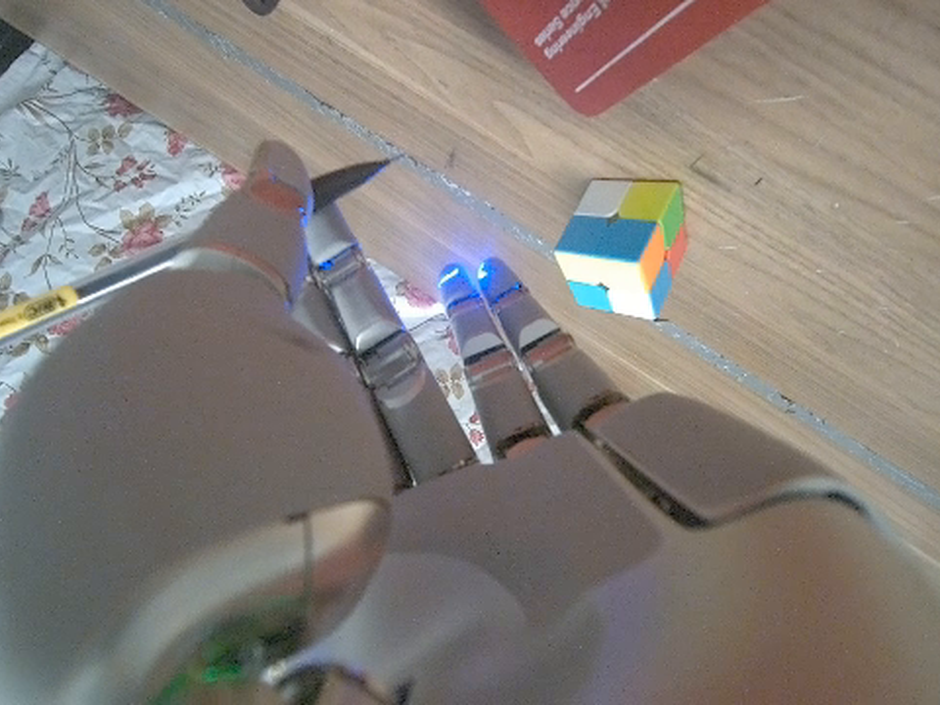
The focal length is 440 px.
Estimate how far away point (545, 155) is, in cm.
25.9
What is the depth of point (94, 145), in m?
0.596
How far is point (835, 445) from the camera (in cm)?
35.2
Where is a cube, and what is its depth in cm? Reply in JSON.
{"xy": [623, 247], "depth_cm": 22.3}
